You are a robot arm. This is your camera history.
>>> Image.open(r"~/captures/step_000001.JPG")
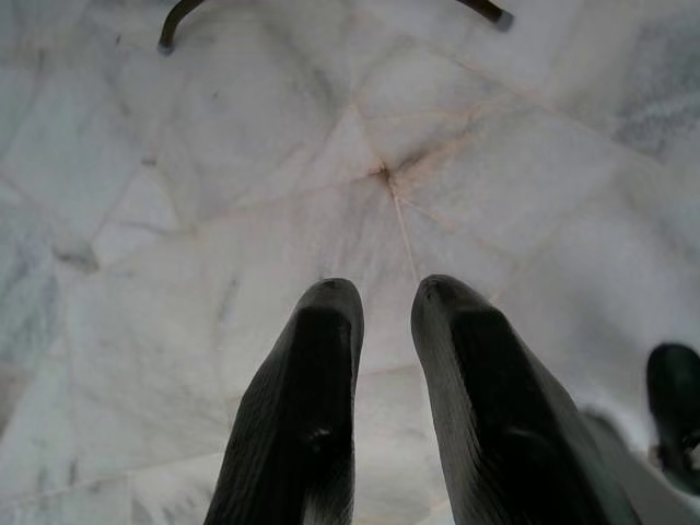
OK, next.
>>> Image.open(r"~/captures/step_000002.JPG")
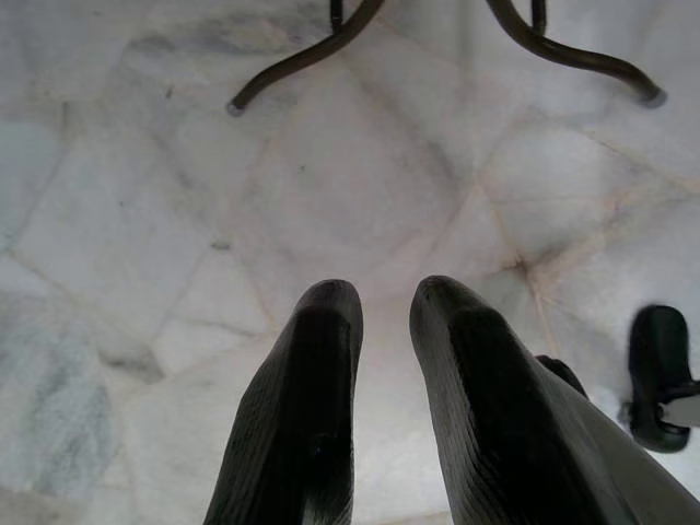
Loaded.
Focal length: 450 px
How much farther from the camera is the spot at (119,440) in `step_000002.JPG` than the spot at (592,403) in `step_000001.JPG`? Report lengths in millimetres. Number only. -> 106
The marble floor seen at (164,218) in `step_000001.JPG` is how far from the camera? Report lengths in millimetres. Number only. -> 871
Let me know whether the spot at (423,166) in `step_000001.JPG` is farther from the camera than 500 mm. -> Yes
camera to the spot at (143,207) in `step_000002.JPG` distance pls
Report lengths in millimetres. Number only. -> 794
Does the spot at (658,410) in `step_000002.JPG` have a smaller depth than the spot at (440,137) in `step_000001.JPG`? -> Yes
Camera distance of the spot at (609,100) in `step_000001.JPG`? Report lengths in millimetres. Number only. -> 691
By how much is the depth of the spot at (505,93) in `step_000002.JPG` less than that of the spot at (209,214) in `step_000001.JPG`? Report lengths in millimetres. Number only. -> 159
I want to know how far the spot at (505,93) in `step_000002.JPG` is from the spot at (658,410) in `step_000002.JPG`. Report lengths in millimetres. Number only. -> 508
